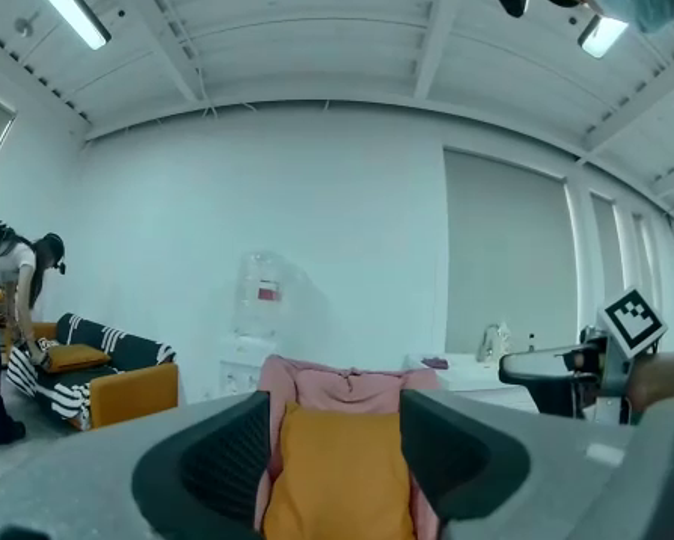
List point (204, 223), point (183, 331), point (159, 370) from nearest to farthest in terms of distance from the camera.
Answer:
point (159, 370) < point (183, 331) < point (204, 223)

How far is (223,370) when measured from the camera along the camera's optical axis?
3.341ft

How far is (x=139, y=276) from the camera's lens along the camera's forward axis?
1.53m

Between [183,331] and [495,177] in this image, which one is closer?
[183,331]

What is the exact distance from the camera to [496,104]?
5.047 ft

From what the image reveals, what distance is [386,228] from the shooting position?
1.53 meters

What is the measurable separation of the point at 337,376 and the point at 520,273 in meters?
1.69

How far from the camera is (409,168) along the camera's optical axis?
162.1cm

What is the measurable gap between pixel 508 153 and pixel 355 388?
7.674 ft

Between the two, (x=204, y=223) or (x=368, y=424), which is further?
(x=204, y=223)

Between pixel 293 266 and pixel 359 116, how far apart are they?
1.41 meters

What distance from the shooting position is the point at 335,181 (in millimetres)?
1613

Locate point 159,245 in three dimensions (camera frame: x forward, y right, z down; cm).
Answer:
(158.0, -144.7, -21.6)

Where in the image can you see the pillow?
[340,506]

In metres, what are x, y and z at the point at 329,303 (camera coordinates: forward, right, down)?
(1.438, -0.049, 0.217)

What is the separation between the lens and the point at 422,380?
722 mm

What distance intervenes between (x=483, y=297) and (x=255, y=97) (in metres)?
2.45

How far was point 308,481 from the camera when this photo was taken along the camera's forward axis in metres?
0.42
